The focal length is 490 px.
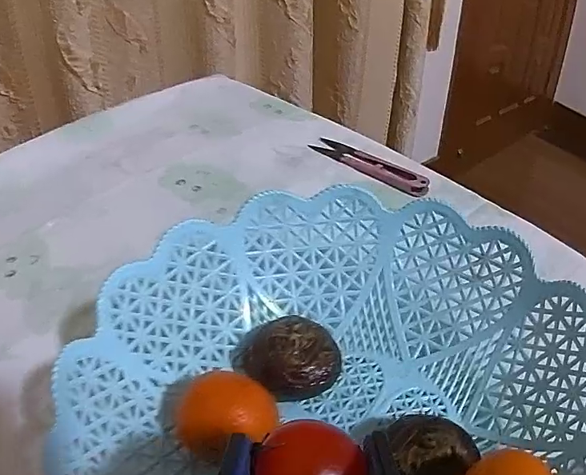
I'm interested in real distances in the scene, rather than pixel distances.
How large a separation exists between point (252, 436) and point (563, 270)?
0.223m

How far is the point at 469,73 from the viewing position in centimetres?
147.2

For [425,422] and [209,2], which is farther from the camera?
[209,2]

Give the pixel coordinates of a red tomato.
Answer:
(310, 473)

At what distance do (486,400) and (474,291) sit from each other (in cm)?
5.1

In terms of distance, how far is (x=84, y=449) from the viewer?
0.144 meters

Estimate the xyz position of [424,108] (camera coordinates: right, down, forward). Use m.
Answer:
(0.380, -0.390, 1.387)

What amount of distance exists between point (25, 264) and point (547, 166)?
212.7cm

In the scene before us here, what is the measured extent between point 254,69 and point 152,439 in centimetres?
71.8

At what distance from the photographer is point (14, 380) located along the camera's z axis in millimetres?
214

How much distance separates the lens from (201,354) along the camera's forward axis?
209 mm

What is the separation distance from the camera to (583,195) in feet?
5.906

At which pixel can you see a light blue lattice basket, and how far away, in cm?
(474, 289), 22.0 cm

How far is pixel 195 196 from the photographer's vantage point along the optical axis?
33.2 cm

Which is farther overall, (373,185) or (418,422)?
(373,185)

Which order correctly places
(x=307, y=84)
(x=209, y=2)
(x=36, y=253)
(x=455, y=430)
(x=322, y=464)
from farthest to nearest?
(x=307, y=84), (x=209, y=2), (x=36, y=253), (x=455, y=430), (x=322, y=464)

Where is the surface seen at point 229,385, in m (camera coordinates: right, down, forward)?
(-0.023, 0.053, 0.171)

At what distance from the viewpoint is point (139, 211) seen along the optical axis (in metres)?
0.320

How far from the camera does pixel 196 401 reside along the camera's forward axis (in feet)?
0.549
